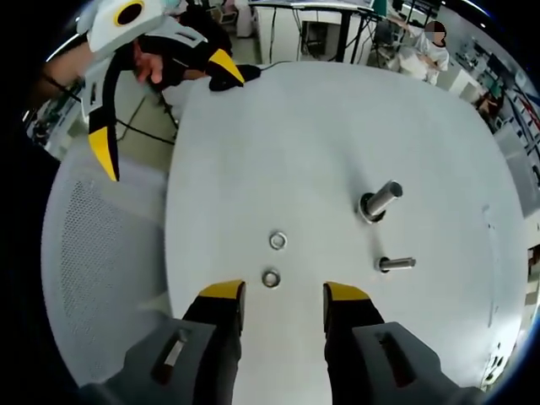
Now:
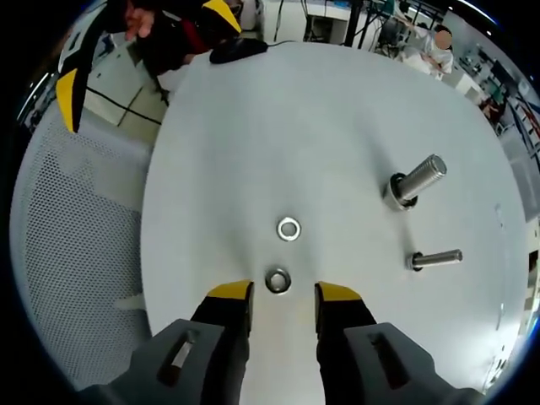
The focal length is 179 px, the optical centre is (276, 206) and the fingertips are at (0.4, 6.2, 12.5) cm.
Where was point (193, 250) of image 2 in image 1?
[208, 258]
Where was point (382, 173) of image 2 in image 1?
[355, 193]
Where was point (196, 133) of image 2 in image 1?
[204, 164]
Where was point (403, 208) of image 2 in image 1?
[372, 222]
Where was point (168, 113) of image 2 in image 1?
[178, 142]
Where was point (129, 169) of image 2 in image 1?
[149, 194]
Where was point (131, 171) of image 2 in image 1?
[151, 196]
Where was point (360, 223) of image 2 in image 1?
[335, 235]
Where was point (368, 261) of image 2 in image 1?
[341, 265]
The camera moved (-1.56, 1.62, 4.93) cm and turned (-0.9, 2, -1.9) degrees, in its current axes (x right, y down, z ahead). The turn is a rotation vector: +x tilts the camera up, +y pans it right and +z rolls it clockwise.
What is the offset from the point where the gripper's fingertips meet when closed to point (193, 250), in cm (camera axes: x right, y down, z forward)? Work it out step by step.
Match in image 1: (208, 258)
Lens distortion: small
Corrected for the turn = (208, 258) rotated by (0.9, -2, 1.9) degrees = (199, 253)
Disparity in x = 199 − 193 = 6 px, too small to triangulate
Depth ≈ 13.7 cm
Right of the camera ≈ -7.0 cm
Down from the camera ≈ 3.7 cm
Offset = (right, down, depth) − fingertips = (-7.0, 3.7, 13.7) − (0.4, 6.2, 12.5) = (-7.4, -2.5, 1.2) cm
Would closing now pinch that exact spot? no
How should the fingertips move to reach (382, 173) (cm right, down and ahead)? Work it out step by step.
Match in image 1: (355, 193)
Lens distortion: too large to triangulate
Depth ≈ 15.9 cm
Right of the camera ≈ 10.9 cm
Down from the camera ≈ -3.4 cm
Offset = (right, down, depth) − fingertips = (10.9, -3.4, 15.9) − (0.4, 6.2, 12.5) = (10.5, -9.6, 3.4) cm
Would closing now pinch that exact spot? no
